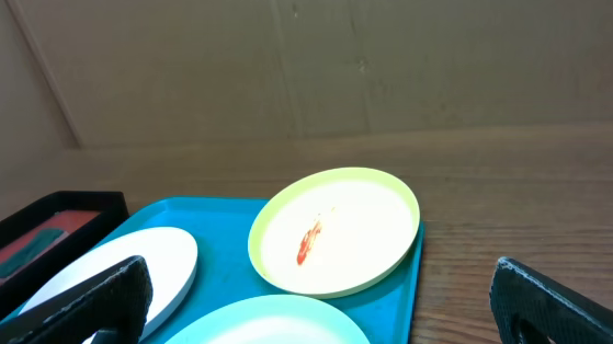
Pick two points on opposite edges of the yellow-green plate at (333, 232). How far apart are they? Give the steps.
Actual span ~ 18.2 cm
Edge pixels: (251, 261), (417, 205)
Span in the image = sqrt((417 - 251)**2 + (261 - 205)**2) = 175 px
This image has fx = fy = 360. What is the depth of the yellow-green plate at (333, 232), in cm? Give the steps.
Depth = focal length * actual span / span in the image = 360 * 18.2 / 175 = 37.4 cm
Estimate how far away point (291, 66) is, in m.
0.663
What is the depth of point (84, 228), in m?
0.470
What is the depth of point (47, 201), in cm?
59.1
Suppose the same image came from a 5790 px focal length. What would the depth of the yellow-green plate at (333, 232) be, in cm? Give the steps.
Depth = focal length * actual span / span in the image = 5790 * 18.2 / 175 = 602.2 cm
